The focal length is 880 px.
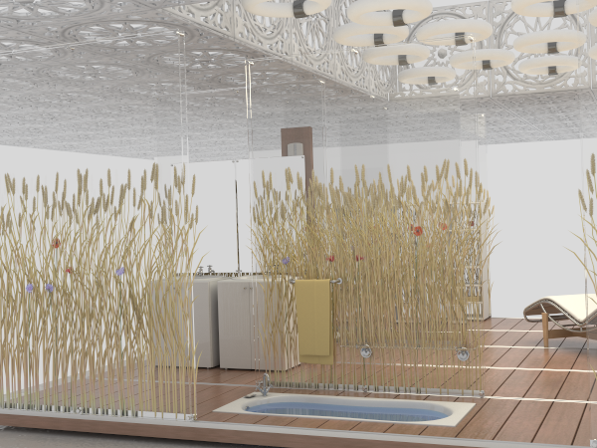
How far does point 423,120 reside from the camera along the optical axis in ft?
21.3

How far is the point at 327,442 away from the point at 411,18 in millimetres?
3854

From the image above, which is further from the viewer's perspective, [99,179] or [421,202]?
[421,202]

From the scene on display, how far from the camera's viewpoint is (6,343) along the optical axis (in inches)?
251

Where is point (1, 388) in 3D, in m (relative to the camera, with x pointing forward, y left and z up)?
(6.41, 2.17, -1.21)

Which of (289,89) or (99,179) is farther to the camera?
(289,89)

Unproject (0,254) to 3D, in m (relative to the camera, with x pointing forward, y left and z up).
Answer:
(6.40, 2.18, -0.22)

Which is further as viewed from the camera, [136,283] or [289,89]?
[289,89]

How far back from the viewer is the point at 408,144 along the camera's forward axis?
653 cm

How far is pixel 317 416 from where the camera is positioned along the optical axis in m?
5.87

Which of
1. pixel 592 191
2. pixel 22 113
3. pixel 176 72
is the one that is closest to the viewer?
pixel 592 191

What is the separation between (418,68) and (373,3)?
0.94 m

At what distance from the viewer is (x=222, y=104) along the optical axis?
8.49 metres

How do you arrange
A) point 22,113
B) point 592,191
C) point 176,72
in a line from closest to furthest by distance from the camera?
point 592,191, point 176,72, point 22,113

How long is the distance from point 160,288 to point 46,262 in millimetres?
952

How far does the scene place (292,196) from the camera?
6.88 metres

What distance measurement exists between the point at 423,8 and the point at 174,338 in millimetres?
3411

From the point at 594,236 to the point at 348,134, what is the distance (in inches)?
92.0

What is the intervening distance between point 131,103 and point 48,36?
4.20 ft

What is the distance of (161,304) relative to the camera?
5897 millimetres

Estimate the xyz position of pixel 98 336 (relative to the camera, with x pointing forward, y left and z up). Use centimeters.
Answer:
(609, 139, -78)

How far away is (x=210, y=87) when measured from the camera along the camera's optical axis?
31.3 feet

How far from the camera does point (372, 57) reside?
21.7 ft
